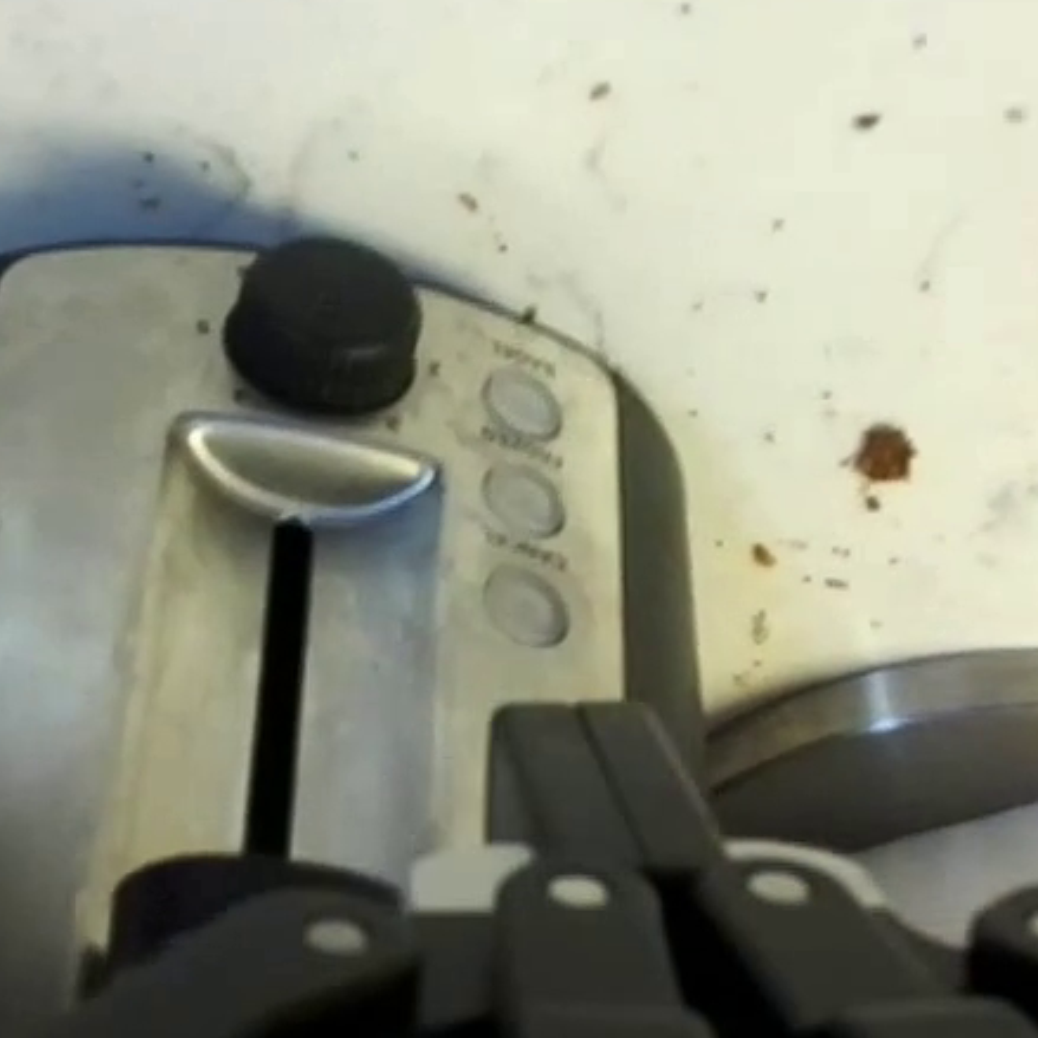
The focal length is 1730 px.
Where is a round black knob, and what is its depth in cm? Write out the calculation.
Pixel: (322, 327)
Opposite edges: (230, 314), (417, 341)
Apparent size = √((417 − 230)² + (341 − 314)²) = 189 px
Real size ≈ 2.6 cm
Depth = focal length × real size ÷ apparent size = 1730 × 2.6 ÷ 189 = 23.8 cm
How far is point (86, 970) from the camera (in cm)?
18.6
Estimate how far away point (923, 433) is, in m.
0.308
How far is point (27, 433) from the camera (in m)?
0.234
